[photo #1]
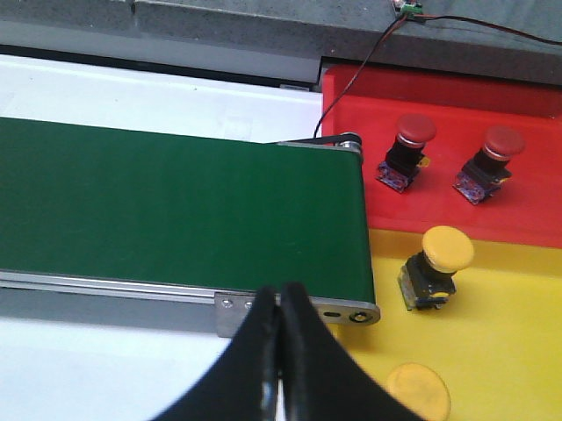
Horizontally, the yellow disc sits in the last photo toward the right.
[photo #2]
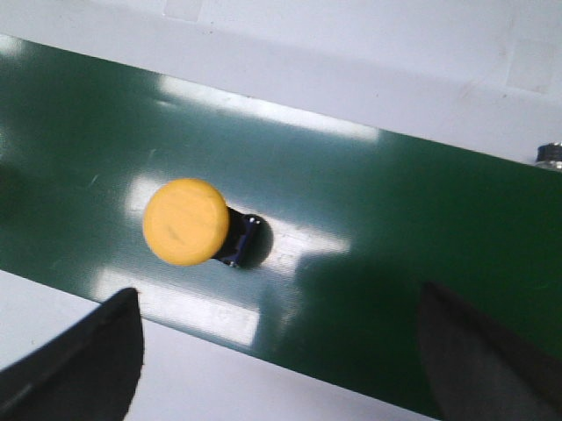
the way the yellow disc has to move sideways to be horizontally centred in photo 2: right.
